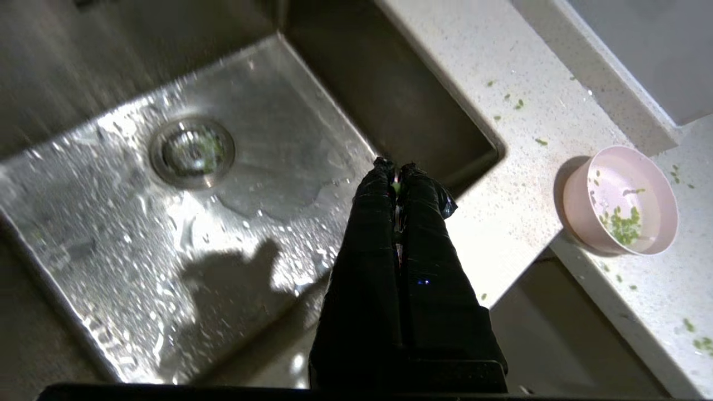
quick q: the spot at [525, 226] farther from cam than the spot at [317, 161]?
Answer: no
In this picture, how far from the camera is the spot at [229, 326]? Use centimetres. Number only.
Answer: 48.2
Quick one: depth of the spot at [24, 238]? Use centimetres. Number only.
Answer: 43.7
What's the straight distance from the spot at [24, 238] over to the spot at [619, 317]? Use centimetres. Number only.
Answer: 71.1
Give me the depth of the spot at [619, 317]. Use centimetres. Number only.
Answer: 41.9
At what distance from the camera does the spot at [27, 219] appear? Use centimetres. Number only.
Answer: 44.4
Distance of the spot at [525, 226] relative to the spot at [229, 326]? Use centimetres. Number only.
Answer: 38.7
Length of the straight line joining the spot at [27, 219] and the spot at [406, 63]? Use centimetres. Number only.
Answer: 50.4
